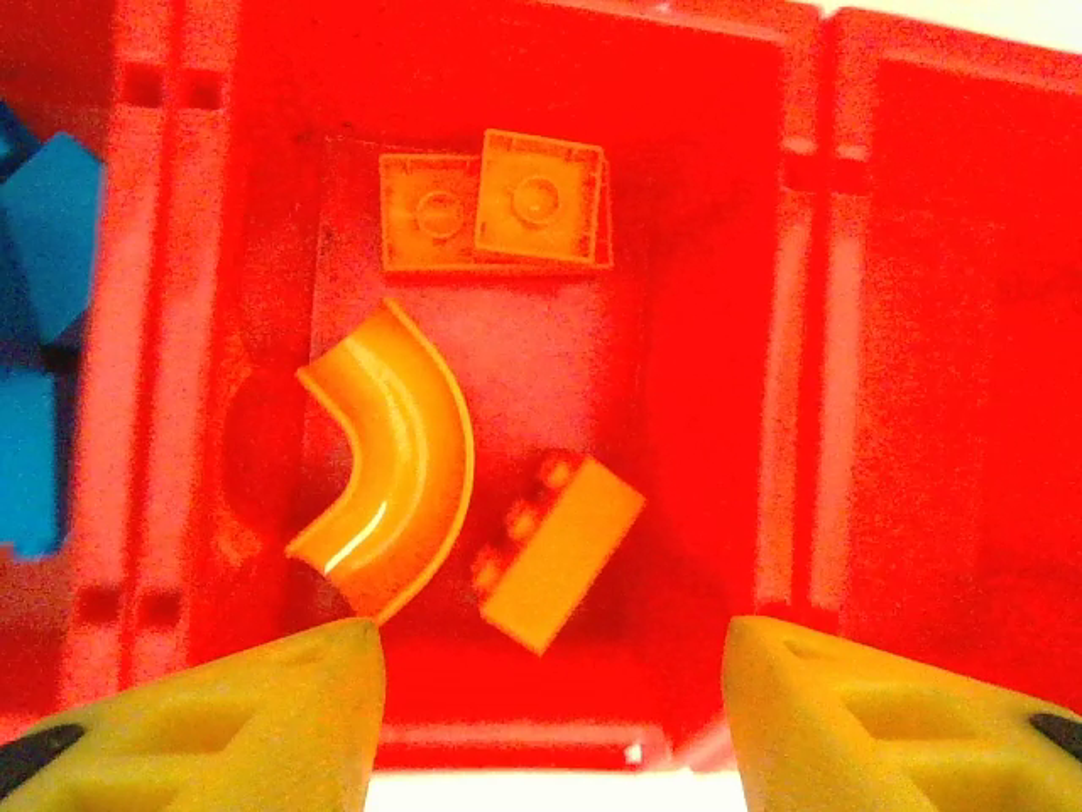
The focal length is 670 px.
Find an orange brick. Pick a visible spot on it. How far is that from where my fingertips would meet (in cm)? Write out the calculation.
Where the fingertips would meet: at (552, 652), depth: about 9.4 cm
Orange brick: at (558, 550), depth: about 16.7 cm
Forward = object depth - fingertip depth = 16.7 - 9.4 = 7.3 cm
Right of the fingertips: about 0.3 cm
Down from the fingertips: about 0.2 cm
Straight-line distance = sqrt(forward^2 + right^2 + down^2) = sqrt(7.3^2 + 0.3^2 + 0.2^2) = 7.3 cm
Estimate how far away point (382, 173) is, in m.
0.176
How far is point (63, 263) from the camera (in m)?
0.150
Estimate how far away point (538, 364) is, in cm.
19.7
